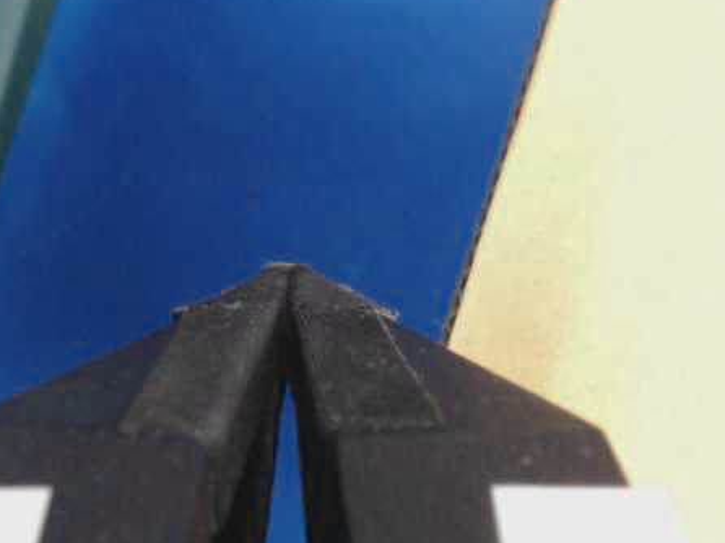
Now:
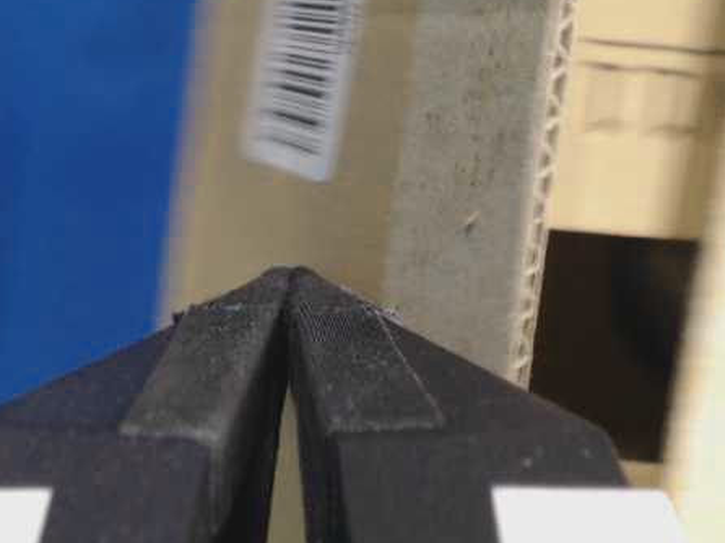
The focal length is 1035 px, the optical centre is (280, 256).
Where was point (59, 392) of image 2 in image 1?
on the gripper
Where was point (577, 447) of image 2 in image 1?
on the gripper
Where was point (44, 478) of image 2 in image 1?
on the gripper
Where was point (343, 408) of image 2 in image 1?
on the gripper
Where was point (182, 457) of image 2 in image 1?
on the gripper
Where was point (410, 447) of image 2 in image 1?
on the gripper
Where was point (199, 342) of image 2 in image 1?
on the gripper
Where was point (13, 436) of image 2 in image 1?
on the gripper
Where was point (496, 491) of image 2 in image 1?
on the gripper
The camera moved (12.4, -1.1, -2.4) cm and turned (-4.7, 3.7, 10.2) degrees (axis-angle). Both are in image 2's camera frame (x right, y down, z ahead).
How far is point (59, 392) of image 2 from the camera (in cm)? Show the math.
In image 1: it moves with the camera, so can't triangulate
Depth ~ 9.0 cm
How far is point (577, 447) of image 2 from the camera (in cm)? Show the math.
In image 1: it moves with the camera, so can't triangulate
Depth ~ 7.6 cm
